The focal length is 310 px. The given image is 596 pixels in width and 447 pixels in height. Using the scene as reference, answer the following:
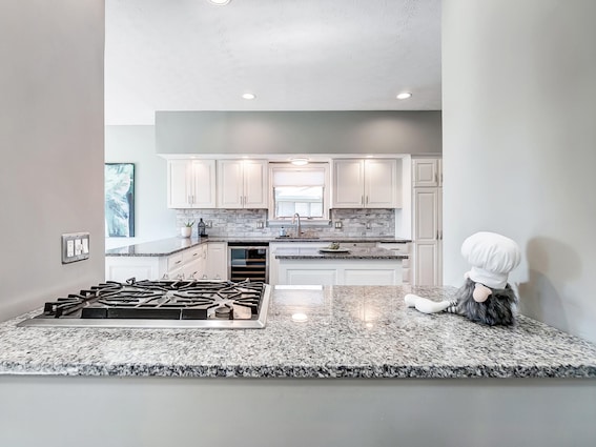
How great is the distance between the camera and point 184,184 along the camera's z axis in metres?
4.53

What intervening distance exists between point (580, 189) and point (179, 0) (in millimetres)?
2327

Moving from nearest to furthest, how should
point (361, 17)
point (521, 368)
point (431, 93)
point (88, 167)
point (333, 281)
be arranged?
1. point (521, 368)
2. point (88, 167)
3. point (361, 17)
4. point (333, 281)
5. point (431, 93)

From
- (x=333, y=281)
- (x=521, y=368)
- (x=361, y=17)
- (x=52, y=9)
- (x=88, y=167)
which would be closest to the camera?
(x=521, y=368)

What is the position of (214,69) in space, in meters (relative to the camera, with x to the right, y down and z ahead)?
(-0.79, -1.46, 2.94)

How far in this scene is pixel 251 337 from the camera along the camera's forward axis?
785mm

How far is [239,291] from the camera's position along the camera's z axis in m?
1.18

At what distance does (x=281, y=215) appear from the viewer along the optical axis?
16.1 ft

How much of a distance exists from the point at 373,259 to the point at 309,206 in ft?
7.79

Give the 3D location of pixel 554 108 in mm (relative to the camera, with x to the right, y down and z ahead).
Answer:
(683, -306, 864)

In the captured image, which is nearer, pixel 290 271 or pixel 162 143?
pixel 290 271

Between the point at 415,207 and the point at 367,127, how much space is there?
49.4 inches

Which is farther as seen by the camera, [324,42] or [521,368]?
[324,42]

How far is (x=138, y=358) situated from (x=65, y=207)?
0.80 m

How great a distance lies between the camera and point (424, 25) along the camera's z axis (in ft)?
7.64

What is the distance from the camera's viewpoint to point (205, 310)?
898 millimetres

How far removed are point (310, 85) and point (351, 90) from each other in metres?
0.50

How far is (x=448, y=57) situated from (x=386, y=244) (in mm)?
3184

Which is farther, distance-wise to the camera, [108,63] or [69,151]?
[108,63]

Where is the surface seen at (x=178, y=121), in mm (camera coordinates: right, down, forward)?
(-1608, -1361, 4110)

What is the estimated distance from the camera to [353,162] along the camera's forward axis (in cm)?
456

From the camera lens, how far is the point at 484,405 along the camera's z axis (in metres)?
0.70

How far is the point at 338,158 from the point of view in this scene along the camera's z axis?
4.47m
